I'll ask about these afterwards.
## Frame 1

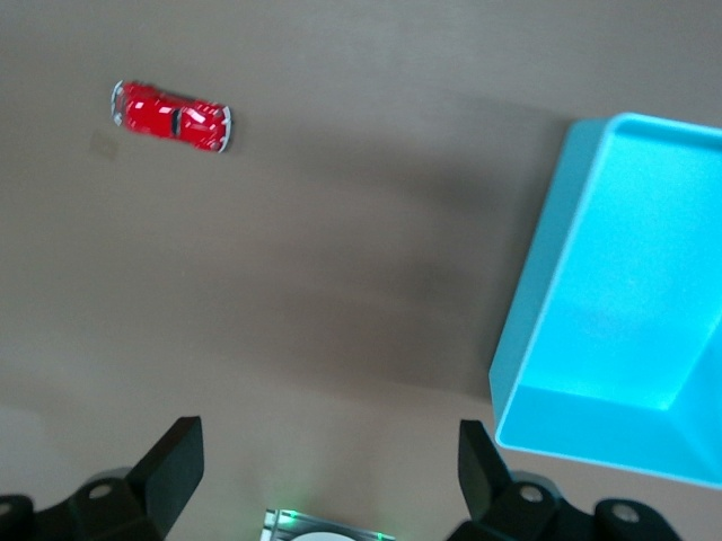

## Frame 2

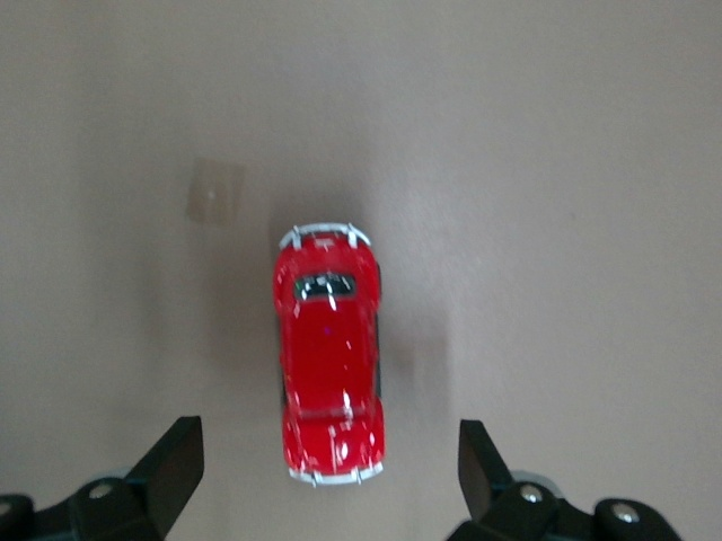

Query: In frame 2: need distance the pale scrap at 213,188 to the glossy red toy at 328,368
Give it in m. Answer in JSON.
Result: {"value_m": 0.095}
